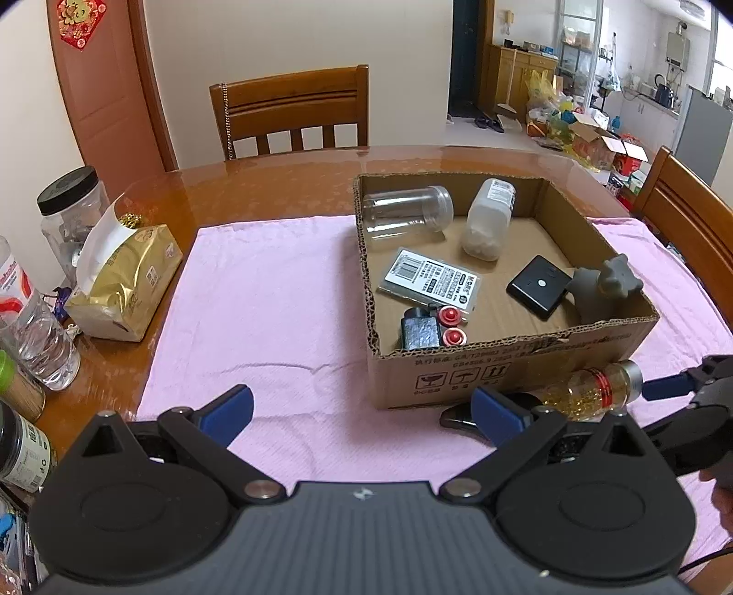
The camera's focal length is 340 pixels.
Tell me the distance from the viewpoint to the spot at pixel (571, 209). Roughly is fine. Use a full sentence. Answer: The distance from the camera to the spot at pixel (571, 209) is 329mm.
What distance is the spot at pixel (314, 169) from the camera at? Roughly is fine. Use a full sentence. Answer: Relative to the camera, the spot at pixel (314, 169) sits at a depth of 529mm.
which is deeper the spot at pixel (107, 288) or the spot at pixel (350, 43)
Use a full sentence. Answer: Checking the spot at pixel (107, 288) against the spot at pixel (350, 43), the farther from the camera turns out to be the spot at pixel (350, 43).
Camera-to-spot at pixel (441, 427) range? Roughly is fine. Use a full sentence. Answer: Looking through the camera, the spot at pixel (441, 427) is about 242mm away.
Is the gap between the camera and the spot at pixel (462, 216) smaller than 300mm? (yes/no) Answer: no
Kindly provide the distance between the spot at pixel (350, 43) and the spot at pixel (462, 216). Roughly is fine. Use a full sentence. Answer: From the spot at pixel (350, 43) to the spot at pixel (462, 216) it is 1713mm.
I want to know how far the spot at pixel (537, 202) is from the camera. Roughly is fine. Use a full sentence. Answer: The z-distance from the camera to the spot at pixel (537, 202) is 398mm.
